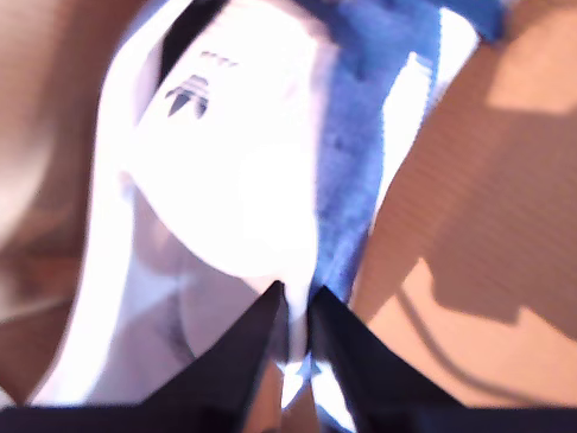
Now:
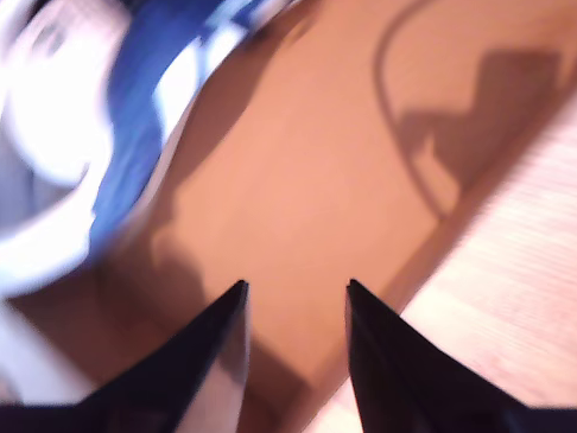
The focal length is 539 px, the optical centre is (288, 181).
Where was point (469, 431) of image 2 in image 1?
on the gripper
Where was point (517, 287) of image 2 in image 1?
out of view
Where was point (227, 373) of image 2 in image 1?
on the gripper
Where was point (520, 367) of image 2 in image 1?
out of view
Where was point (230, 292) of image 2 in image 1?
on the gripper
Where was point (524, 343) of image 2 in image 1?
out of view
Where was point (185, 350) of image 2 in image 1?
on the gripper
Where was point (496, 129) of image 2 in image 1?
out of view
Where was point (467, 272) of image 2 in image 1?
out of view
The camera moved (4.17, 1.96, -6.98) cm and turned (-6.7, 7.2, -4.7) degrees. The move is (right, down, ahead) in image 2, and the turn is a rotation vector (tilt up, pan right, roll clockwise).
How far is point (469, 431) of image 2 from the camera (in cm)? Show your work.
Match in image 1: it moves with the camera, so can't triangulate
Depth ≈ 6.4 cm
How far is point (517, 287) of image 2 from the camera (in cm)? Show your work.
Match in image 1: out of view, so can't triangulate
Depth ≈ 25.0 cm
